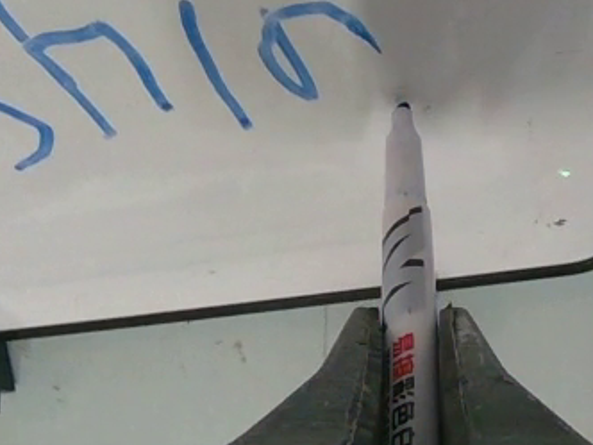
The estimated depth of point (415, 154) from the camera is 6.4 inches.
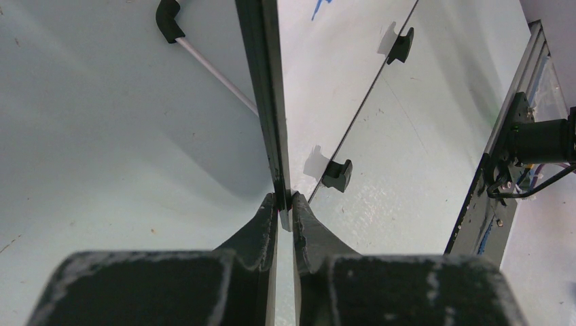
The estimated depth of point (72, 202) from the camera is 5.8 inches.
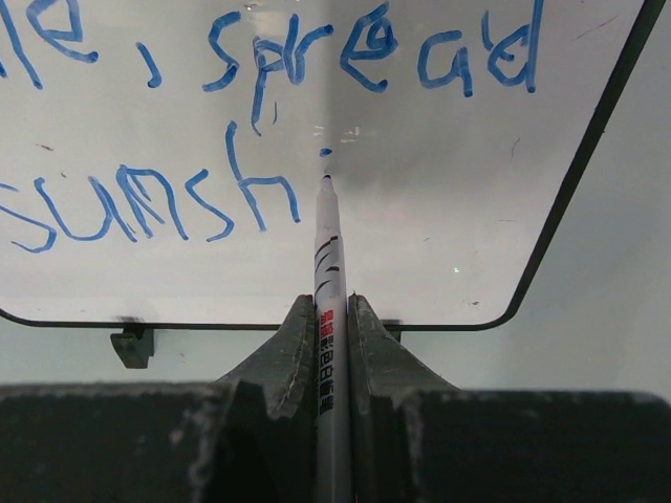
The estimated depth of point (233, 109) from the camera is 6.4 inches.
